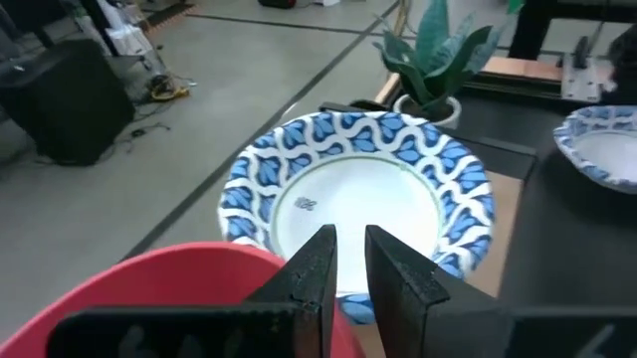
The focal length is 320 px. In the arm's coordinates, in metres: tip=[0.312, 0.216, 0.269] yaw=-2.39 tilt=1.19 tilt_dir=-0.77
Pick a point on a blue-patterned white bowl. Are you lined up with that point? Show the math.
Blue-patterned white bowl: pixel (350, 170)
Spot straight below the gripper: below the picture
Error right in the picture ≈ 0.003 m
Error up in the picture ≈ 0.152 m
Picture right, in the arm's axes = (cos(yaw), sin(yaw)) = (cos(-2.39), sin(-2.39)) = (-0.731, -0.683)
Picture up, in the arm's axes = (-sin(yaw), cos(yaw)) = (0.683, -0.731)
Move = error right × picture right + error up × picture up = 0.003 × (-0.731, -0.683) + 0.152 × (0.683, -0.731) = (0.102, -0.113) m
Goal = tip + move = (0.312, 0.216) + (0.102, -0.113) = (0.414, 0.103) m
Length of the move = √(0.102² + (-0.113)²) = 0.152 m
Lined up (within 0.02 m)? 0.152 ≥ 0.02, so no
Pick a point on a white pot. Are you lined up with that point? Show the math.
White pot: pixel (450, 123)
Spot straight below the gripper: below the picture
Error right in the picture ≈ 0.156 m
Error up in the picture ≈ 0.341 m
Picture right, in the arm's axes = (cos(yaw), sin(yaw)) = (cos(-2.39), sin(-2.39)) = (-0.731, -0.683)
Picture up, in the arm's axes = (-sin(yaw), cos(yaw)) = (0.683, -0.731)
Move = error right × picture right + error up × picture up = 0.156 × (-0.731, -0.683) + 0.341 × (0.683, -0.731) = (0.119, -0.356) m
Goal = tip + move = (0.312, 0.216) + (0.119, -0.356) = (0.431, -0.140) m
Length of the move = √(0.119² + (-0.356)²) = 0.375 m
Lined up (within 0.02 m)? 0.375 ≥ 0.02, so no
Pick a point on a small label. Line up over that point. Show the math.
Small label: pixel (304, 203)
Spot straight below the gripper: below the picture
Error right in the picture ≈ -0.039 m
Error up in the picture ≈ 0.122 m
Picture right, in the arm's axes = (cos(yaw), sin(yaw)) = (cos(-2.39), sin(-2.39)) = (-0.731, -0.683)
Picture up, in the arm's axes = (-sin(yaw), cos(yaw)) = (0.683, -0.731)
Move = error right × picture right + error up × picture up = -0.039 × (-0.731, -0.683) + 0.122 × (0.683, -0.731) = (0.112, -0.063) m
Goal = tip + move = (0.312, 0.216) + (0.112, -0.063) = (0.424, 0.153) m
Length of the move = √(0.112² + (-0.063)²) = 0.129 m
Lined up before the move (within 0.02 m)? 0.129 ≥ 0.02, so no
